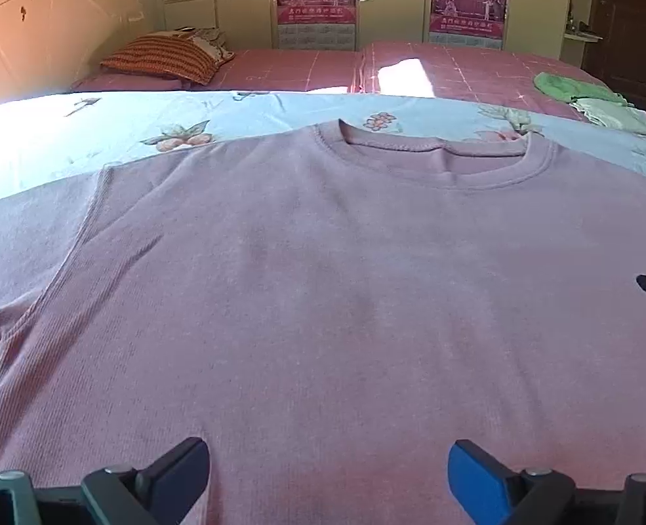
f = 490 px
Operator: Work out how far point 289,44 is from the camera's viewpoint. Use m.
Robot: ~2.3 metres
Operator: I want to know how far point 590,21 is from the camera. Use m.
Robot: ~2.4 metres
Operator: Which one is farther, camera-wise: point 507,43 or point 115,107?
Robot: Point 507,43
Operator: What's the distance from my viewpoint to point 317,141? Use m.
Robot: ~0.4 metres
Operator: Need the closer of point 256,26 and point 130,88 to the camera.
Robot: Point 130,88
